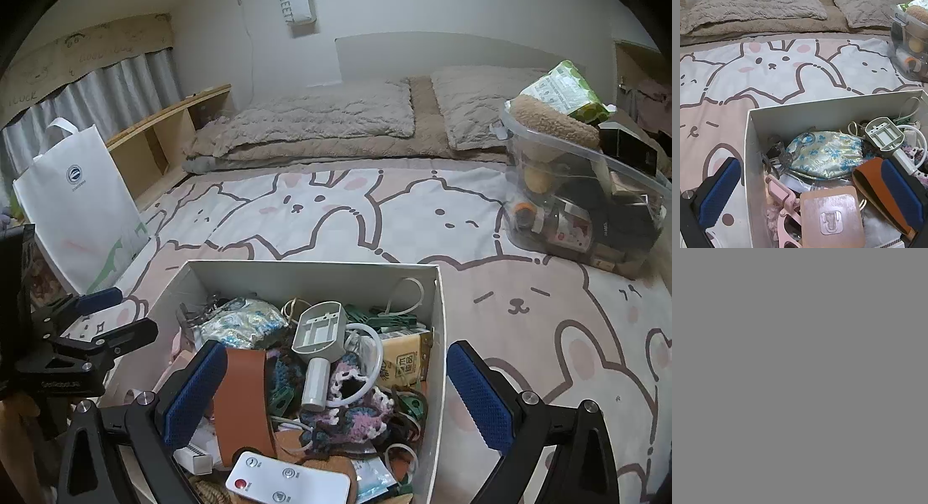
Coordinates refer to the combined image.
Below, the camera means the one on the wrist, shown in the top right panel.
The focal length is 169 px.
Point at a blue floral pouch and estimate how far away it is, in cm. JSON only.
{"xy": [825, 154], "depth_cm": 20.2}
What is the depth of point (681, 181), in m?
0.222
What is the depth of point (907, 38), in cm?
45.6
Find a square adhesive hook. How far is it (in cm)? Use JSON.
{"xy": [831, 220], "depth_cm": 14.4}
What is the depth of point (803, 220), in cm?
14.8
